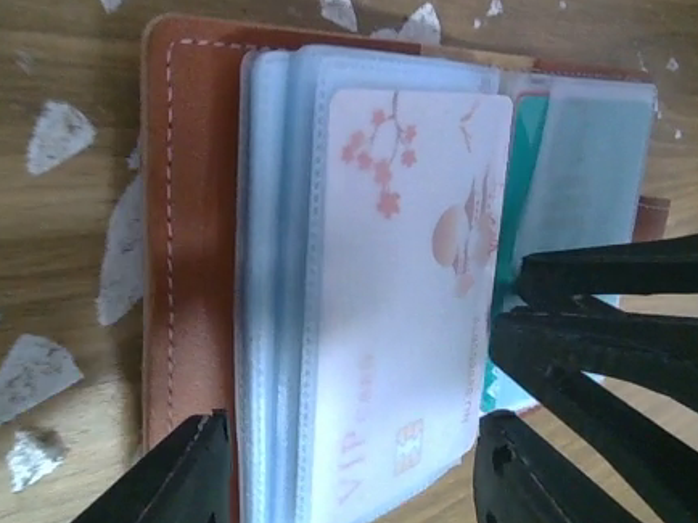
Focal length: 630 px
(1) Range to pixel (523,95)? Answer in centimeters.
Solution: Around 14.6 cm
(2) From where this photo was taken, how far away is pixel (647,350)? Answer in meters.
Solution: Around 0.124 m
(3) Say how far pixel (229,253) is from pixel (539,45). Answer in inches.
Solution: Around 4.1 in
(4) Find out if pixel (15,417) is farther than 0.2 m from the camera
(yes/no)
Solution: No
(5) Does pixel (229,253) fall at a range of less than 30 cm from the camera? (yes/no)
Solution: Yes
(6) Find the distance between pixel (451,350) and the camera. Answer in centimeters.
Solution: Around 14.0 cm
